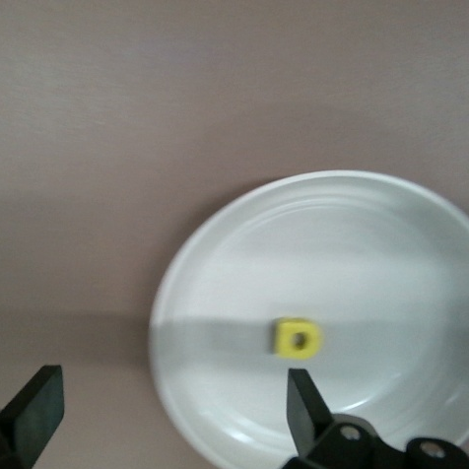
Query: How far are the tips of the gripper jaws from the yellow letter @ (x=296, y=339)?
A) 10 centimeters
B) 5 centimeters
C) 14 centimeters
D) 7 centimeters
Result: A
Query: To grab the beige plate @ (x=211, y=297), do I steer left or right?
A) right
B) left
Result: A
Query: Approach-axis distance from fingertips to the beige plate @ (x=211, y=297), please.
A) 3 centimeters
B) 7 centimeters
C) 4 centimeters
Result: B
